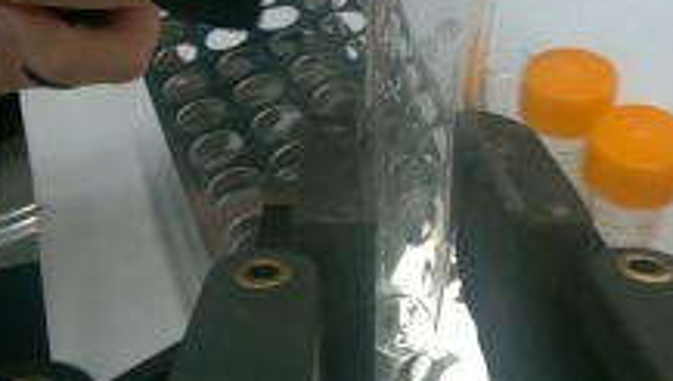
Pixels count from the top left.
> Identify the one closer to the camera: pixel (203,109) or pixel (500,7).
pixel (203,109)
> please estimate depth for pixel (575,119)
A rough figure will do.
14 centimeters
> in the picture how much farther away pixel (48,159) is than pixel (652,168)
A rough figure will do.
25 centimeters
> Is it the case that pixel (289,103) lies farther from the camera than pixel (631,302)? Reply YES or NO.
YES
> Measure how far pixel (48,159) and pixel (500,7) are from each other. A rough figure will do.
27 centimeters
